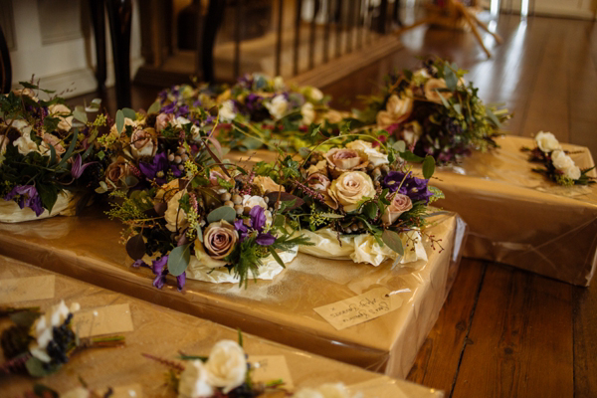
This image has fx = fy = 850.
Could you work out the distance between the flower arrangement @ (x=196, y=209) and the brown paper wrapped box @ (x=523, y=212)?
Around 576 mm.
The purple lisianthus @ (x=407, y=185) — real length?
Around 66 mm.
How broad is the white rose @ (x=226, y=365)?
Around 41 mm.
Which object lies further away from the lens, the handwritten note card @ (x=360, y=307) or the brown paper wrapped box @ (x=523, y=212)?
The brown paper wrapped box.
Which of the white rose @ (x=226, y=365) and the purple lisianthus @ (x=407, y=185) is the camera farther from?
The purple lisianthus.
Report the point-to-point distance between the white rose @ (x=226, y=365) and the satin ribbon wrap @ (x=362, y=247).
Around 317 mm.
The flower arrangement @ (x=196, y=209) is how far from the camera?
Around 996 mm.
